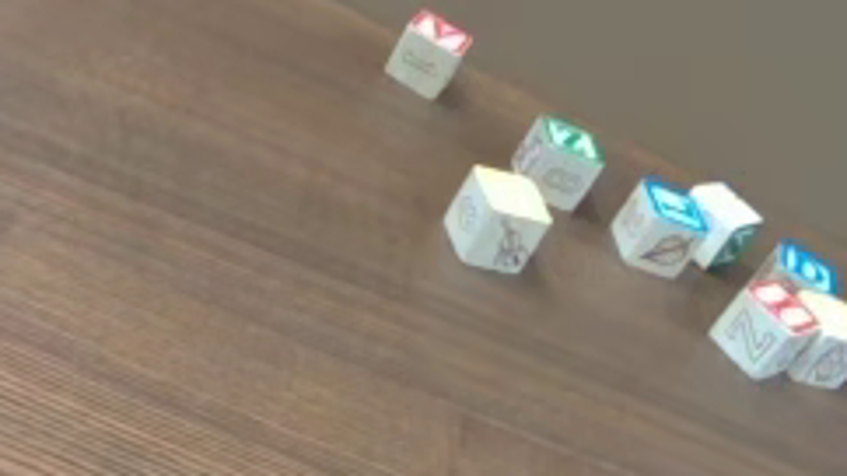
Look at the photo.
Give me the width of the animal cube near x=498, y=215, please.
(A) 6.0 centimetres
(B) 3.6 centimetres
(B)

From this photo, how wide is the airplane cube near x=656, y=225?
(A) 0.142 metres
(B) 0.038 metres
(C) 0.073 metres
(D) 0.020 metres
(B)

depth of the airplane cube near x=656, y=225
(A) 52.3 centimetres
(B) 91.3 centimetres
(A)

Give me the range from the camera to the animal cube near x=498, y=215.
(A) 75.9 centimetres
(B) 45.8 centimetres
(B)

